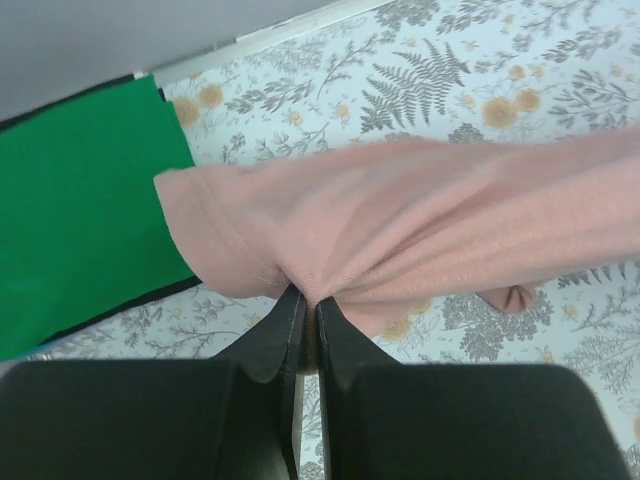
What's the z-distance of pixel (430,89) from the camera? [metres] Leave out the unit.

0.479

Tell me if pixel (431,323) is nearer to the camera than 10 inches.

No.

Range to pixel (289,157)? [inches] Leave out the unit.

18.5

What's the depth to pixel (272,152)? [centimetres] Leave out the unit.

47.0

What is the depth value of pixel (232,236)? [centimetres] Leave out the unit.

15.7

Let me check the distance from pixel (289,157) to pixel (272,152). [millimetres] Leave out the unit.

21

